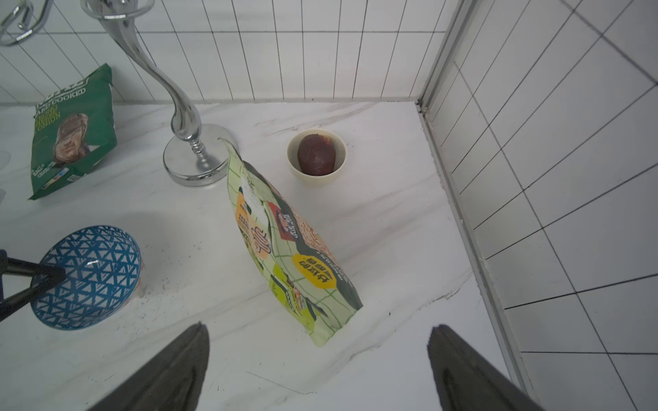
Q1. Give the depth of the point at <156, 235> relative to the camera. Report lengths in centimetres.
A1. About 40.5 cm

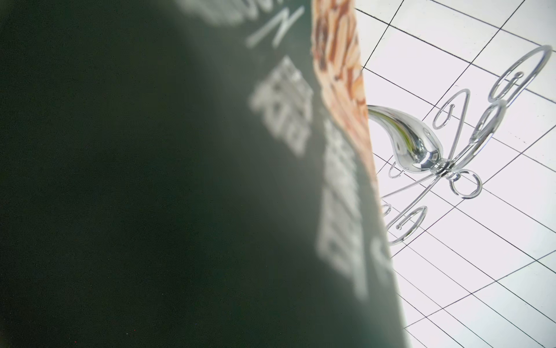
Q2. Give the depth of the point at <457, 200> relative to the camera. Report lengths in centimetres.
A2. About 46.9 cm

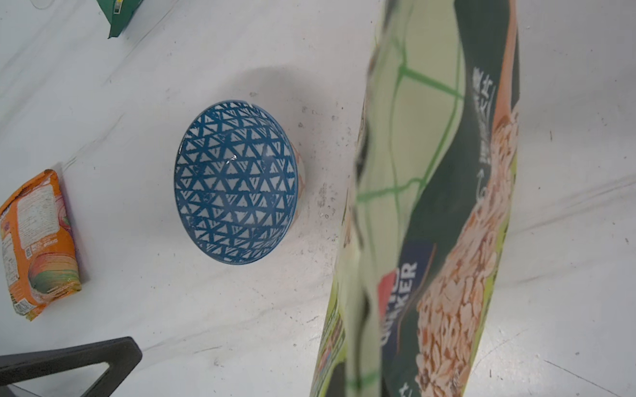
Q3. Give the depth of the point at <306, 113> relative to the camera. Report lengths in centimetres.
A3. About 29.3 cm

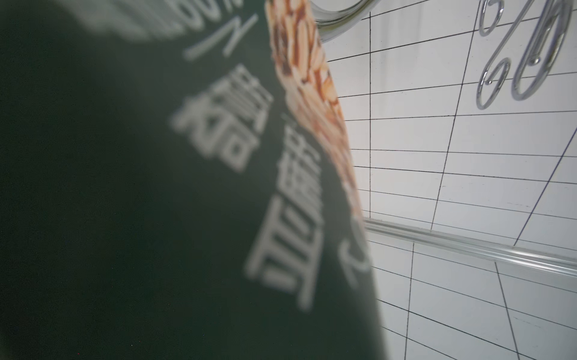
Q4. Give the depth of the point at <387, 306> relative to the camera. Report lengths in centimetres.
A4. About 49.6 cm

